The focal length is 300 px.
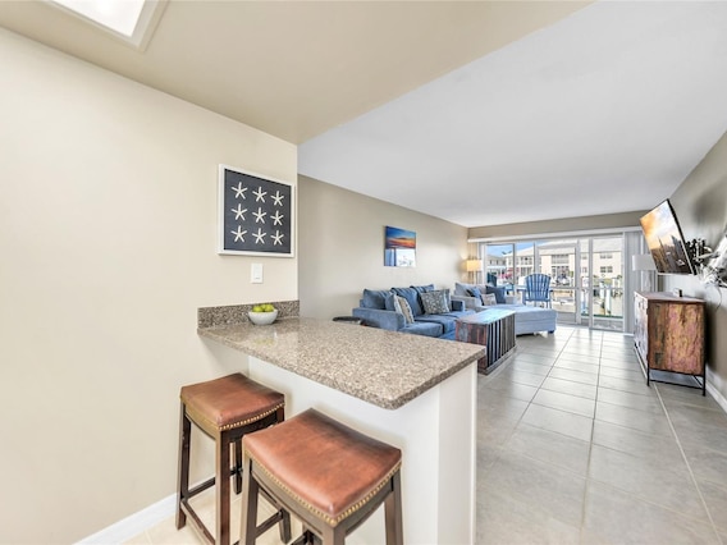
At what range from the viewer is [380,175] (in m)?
3.70

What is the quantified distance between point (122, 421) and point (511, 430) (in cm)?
248

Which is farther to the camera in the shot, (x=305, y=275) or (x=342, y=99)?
(x=305, y=275)

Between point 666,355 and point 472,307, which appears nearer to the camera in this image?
point 666,355

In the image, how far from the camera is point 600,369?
3.82m

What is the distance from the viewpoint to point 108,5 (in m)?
1.01

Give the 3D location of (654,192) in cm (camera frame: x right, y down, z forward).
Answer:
(417, -116, 457)

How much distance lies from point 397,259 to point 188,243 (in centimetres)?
410

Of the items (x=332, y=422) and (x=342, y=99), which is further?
(x=342, y=99)

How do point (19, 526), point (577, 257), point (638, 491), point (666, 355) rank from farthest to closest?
1. point (577, 257)
2. point (666, 355)
3. point (638, 491)
4. point (19, 526)

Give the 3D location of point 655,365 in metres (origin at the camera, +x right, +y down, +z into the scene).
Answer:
(2.94, 0.94, 3.21)

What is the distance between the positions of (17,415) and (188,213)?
105 centimetres

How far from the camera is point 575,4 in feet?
3.42

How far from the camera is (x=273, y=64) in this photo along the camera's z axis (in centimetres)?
128

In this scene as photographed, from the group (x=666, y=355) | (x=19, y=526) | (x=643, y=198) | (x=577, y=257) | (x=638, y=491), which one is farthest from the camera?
(x=577, y=257)

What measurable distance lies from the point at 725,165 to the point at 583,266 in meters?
4.36

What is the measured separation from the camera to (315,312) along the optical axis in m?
3.90

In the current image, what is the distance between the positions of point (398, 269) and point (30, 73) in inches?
188

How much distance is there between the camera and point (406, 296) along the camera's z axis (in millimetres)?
4905

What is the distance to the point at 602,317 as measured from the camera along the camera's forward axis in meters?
6.69

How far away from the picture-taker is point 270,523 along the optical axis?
3.93 ft

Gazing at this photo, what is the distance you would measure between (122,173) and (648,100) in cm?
320

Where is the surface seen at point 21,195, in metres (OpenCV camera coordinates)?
(-1.31, -0.29, 1.07)
